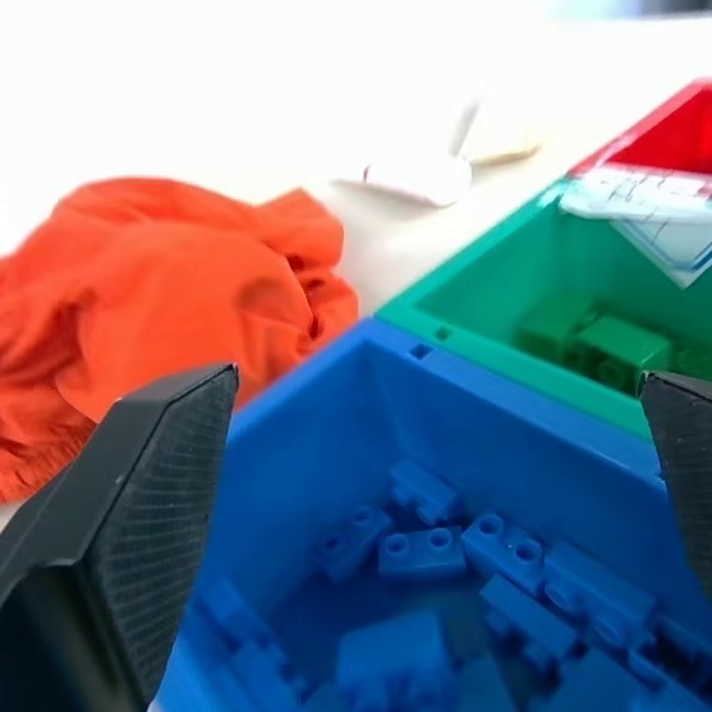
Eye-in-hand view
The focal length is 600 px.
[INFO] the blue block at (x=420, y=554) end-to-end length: 3 cm.
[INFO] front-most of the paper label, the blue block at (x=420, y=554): The blue block.
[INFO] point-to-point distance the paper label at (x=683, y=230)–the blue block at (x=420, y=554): 16 cm.
